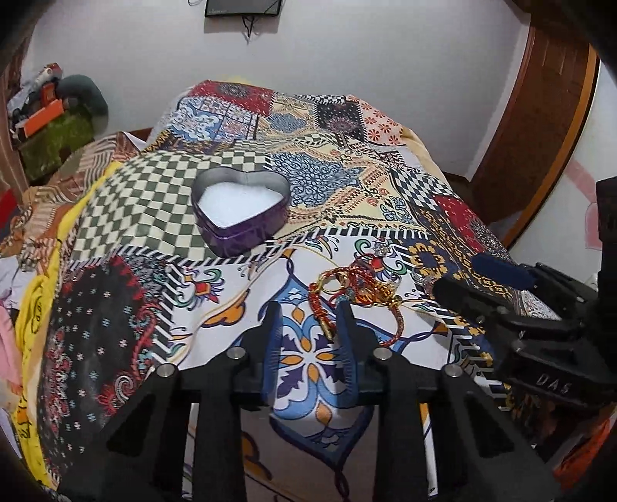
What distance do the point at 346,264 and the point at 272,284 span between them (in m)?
0.06

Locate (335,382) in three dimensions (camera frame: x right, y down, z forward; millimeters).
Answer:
(13, 66, 104)

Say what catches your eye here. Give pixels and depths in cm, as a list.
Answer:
- purple heart-shaped tin (241, 210): 21.2 cm

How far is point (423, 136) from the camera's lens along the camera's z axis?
1.54 m

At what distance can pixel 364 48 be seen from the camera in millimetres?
1011

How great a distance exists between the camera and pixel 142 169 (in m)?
0.23

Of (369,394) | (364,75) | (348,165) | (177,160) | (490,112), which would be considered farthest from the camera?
(490,112)

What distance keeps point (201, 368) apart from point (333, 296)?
0.330 feet

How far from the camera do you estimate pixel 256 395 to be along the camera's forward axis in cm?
6.2

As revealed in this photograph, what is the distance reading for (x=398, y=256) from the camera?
0.20 meters

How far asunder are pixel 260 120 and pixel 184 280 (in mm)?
518

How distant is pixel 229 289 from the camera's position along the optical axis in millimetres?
168

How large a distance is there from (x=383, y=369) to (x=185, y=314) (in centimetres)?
14.0

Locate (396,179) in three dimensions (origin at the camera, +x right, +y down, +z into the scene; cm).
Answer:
(12.5, -9.9, 31.4)

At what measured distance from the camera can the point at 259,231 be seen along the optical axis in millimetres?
207

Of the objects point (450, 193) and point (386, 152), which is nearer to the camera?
point (450, 193)

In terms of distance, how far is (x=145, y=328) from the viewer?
0.13 meters

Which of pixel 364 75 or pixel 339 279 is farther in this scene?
pixel 364 75
